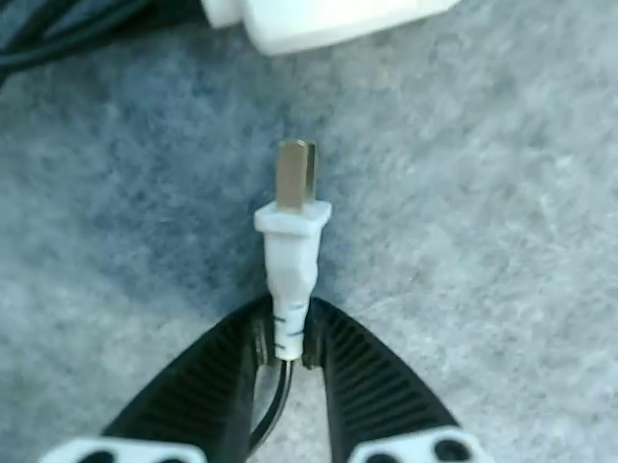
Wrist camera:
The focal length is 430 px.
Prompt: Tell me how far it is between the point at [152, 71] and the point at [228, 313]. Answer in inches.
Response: roughly 2.5 in

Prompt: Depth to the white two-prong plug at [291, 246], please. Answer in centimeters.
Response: It's 10.2 cm away.

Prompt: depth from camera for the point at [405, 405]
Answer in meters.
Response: It's 0.087 m away.

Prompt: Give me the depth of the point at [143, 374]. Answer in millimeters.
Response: The camera is 122 mm from the point at [143, 374].

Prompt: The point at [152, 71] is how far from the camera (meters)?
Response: Close to 0.106 m.

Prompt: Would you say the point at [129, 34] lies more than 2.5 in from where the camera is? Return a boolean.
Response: True

